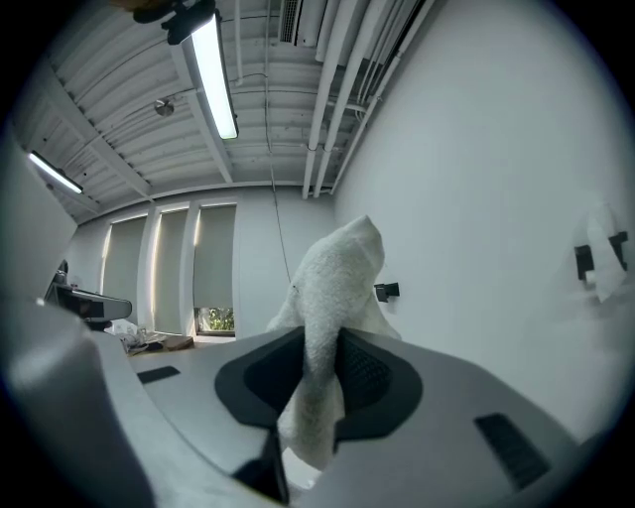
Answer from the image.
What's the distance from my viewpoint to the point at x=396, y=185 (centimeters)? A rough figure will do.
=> Estimated at 95 centimeters.
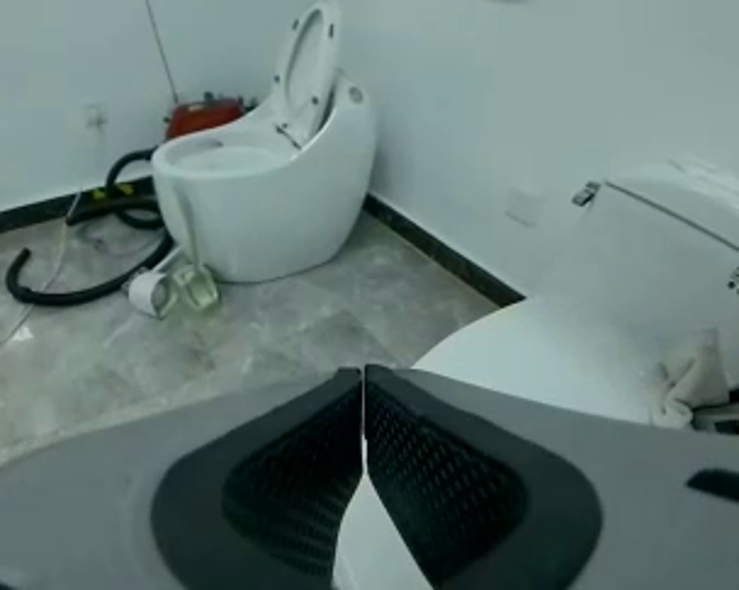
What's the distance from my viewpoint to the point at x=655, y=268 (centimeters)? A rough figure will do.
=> Estimated at 48 centimeters.
